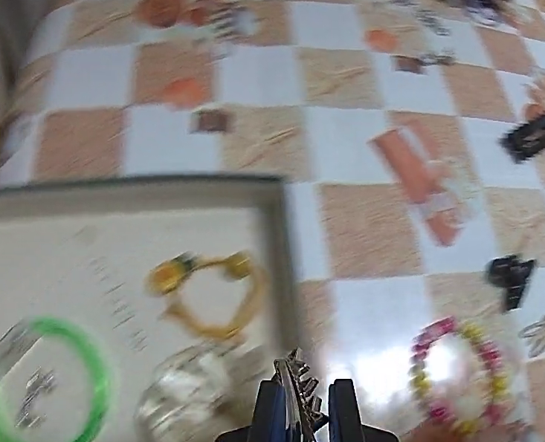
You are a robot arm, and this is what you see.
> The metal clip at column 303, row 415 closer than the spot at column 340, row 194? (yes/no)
yes
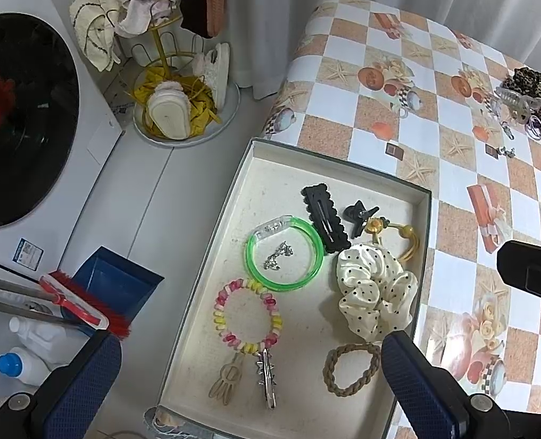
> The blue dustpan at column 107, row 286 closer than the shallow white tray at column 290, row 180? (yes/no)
no
